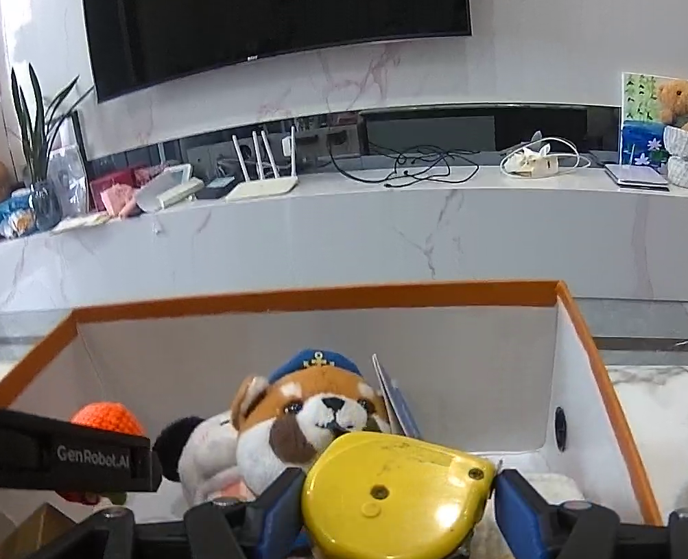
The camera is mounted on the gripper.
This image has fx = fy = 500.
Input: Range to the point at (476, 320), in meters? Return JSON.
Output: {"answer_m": 0.25}
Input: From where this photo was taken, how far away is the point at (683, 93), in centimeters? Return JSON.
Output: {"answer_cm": 109}
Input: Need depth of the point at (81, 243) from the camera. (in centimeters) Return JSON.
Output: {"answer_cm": 160}
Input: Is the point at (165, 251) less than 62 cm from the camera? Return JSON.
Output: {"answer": false}
